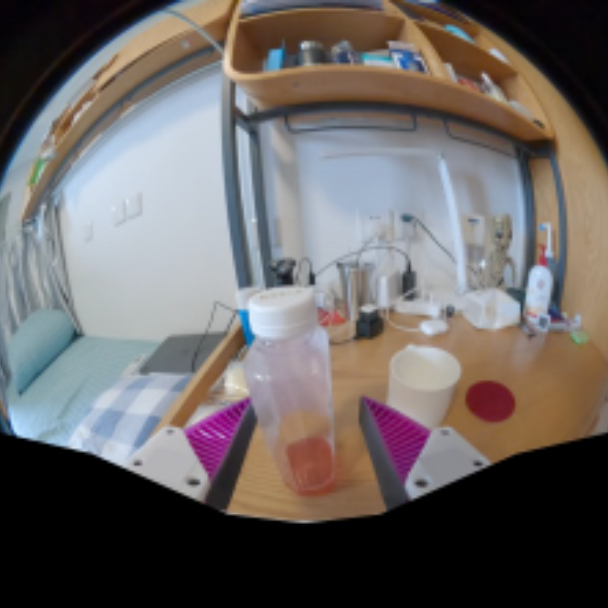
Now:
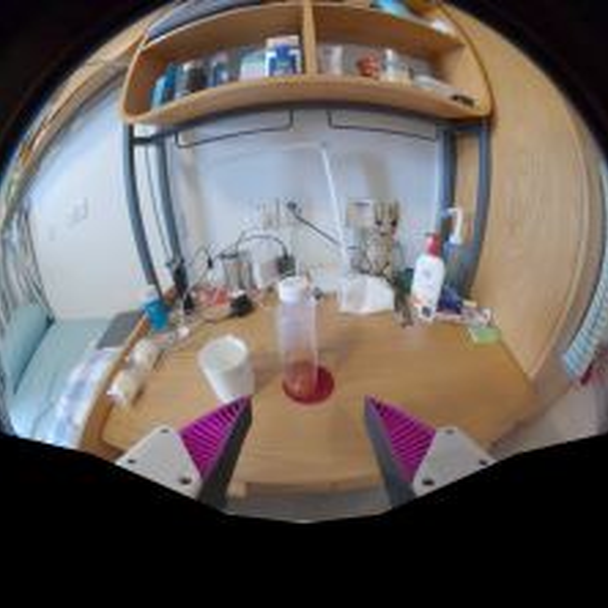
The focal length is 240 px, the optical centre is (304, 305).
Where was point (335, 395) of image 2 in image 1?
[517, 406]
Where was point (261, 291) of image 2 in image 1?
[386, 310]
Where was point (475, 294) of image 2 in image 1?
[564, 303]
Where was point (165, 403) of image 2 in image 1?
hidden
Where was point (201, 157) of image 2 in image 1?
[303, 154]
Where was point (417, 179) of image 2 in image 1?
[507, 199]
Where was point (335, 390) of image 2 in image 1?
[514, 401]
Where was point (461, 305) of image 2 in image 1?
[559, 314]
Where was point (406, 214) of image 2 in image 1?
hidden
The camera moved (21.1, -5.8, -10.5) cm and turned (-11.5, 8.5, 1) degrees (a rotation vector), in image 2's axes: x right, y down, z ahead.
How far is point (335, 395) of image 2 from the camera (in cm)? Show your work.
Match in image 1: (517, 406)
Lens distortion: too large to triangulate
Estimated depth: about 36.9 cm
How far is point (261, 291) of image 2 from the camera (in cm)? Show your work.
Match in image 1: (386, 310)
Lens distortion: small
Without the rotation = (386, 310) rotated by (11.5, -8.5, -1) degrees = (348, 261)
Disparity in x = 348 - 261 = 87 px
Pixels from centre = 348 - 304 = 44 px
Depth = (focal length * move right - pixels from centre * move ahead) / disparity = (240 * 21.1 - 44 * (-10.5)) / 87 = (5064 - (-462)) / 87 = 5526 / 87 = 63.5 cm
